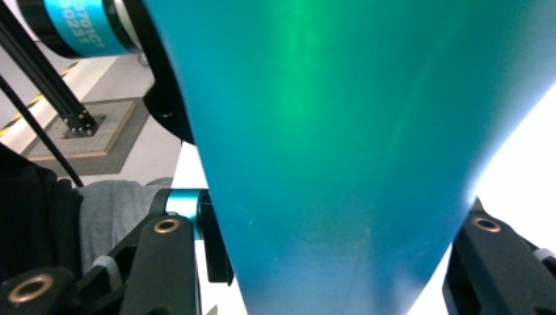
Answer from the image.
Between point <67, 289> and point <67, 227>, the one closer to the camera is point <67, 289>.
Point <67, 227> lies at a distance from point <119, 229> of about 5 centimeters.
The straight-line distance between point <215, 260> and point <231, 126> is 6 centimeters.
